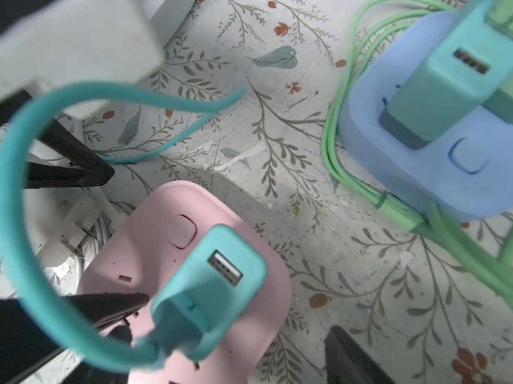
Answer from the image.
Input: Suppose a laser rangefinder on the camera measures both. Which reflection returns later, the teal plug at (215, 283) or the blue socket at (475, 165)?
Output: The blue socket.
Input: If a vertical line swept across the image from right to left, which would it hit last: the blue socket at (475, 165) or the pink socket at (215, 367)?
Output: The pink socket.
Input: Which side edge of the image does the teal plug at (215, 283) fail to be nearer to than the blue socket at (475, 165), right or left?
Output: Right.
